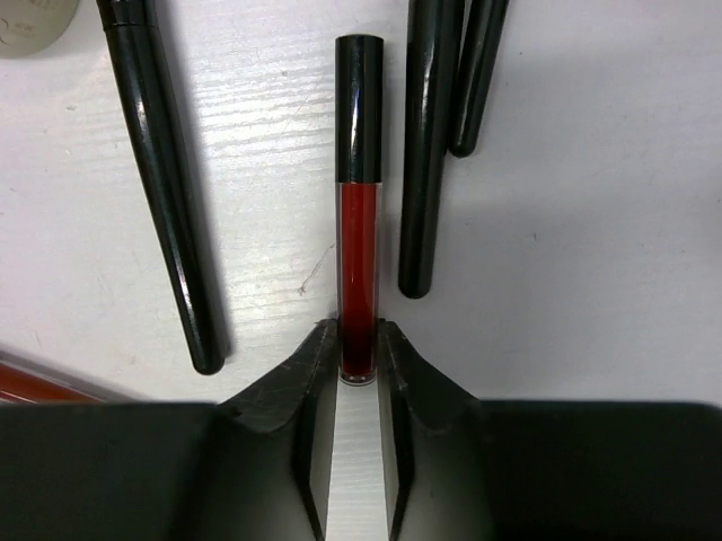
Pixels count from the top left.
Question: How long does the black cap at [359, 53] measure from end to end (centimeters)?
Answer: 3.8 centimeters.

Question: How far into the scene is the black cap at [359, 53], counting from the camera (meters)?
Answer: Somewhere near 0.115 meters.

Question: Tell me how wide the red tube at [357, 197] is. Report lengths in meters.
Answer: 0.011 meters wide.

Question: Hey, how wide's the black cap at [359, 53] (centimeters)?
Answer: 1.3 centimeters

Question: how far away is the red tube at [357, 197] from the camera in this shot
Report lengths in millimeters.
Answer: Its depth is about 127 millimeters.

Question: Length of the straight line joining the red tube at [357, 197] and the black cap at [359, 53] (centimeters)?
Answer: I'd say 3.8 centimeters.

